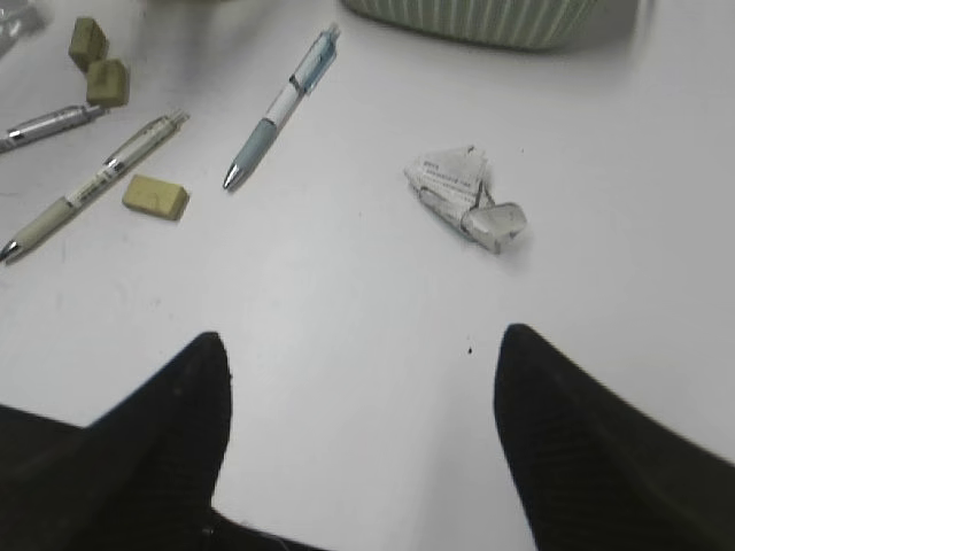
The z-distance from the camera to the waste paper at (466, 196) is 33.1cm.
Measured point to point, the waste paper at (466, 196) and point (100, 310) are 22.5cm apart.
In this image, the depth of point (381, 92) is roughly 38.3cm.
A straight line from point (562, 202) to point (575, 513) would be 28.7cm long.
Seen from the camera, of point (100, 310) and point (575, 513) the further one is point (100, 310).
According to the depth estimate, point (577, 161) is 35.8cm from the camera.
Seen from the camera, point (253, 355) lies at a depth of 31.9cm.
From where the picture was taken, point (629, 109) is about 37.2cm away.
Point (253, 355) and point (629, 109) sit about 28.5cm from each other.
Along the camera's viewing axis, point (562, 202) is 34.8cm out.
